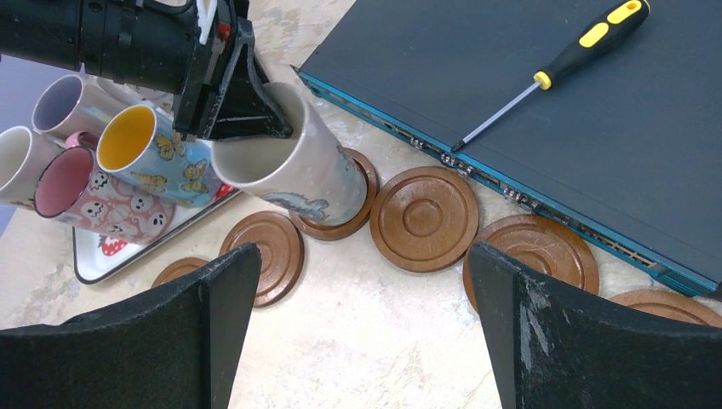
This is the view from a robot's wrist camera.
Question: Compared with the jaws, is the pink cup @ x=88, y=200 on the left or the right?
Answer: Left, as far as I can tell.

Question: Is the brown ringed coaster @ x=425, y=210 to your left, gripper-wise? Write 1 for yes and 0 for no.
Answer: 0

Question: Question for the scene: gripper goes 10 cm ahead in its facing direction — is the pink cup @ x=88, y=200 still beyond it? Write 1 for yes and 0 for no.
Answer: 1

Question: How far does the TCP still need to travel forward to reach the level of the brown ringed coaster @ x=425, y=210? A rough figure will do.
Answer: 15 cm in the pointing direction.

